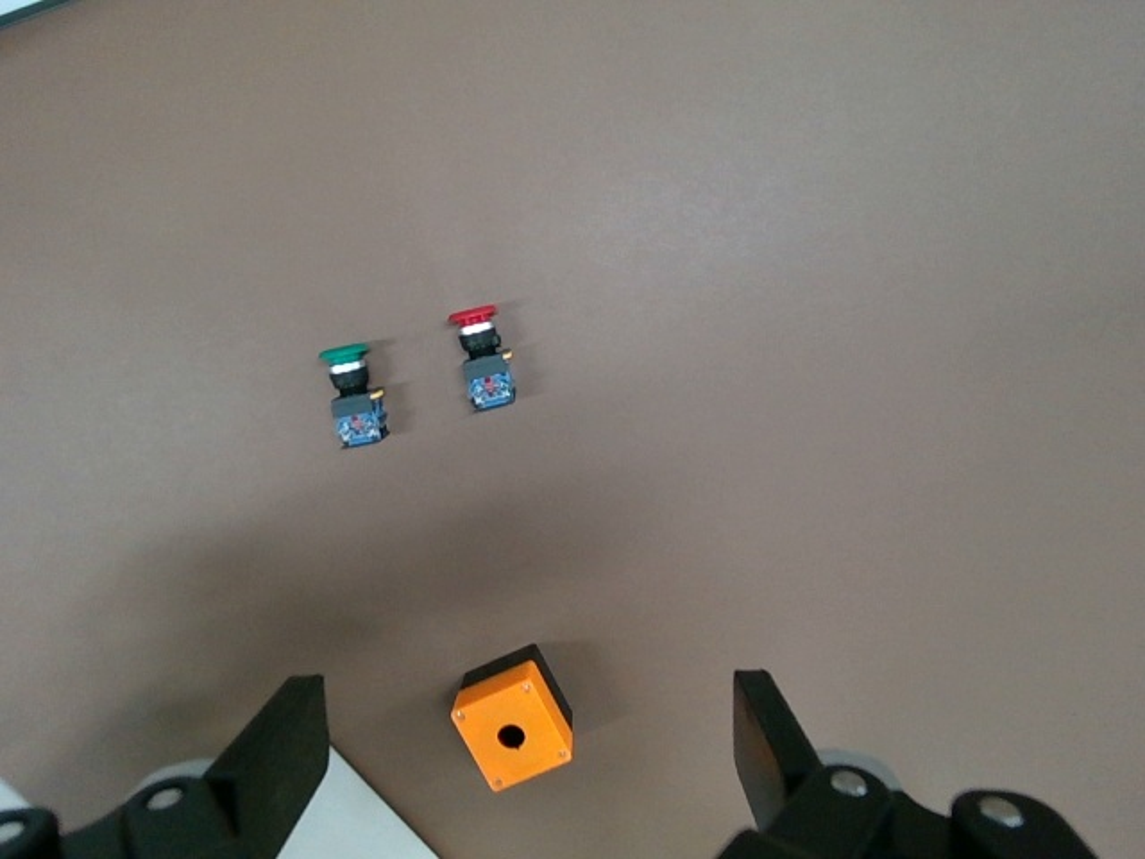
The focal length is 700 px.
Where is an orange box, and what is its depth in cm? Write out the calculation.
Location: (510, 707)
Edge pixels: (485, 663), (540, 772)
Span in pixels = √((540 − 485)² + (772 − 663)²) = 122 px
Real span ≈ 9.8 cm
Depth = focal length × real span ÷ span in pixels = 700 × 9.8 ÷ 122 = 56.2 cm
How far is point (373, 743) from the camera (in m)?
0.62
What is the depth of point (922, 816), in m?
0.10
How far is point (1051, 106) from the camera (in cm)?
52.1
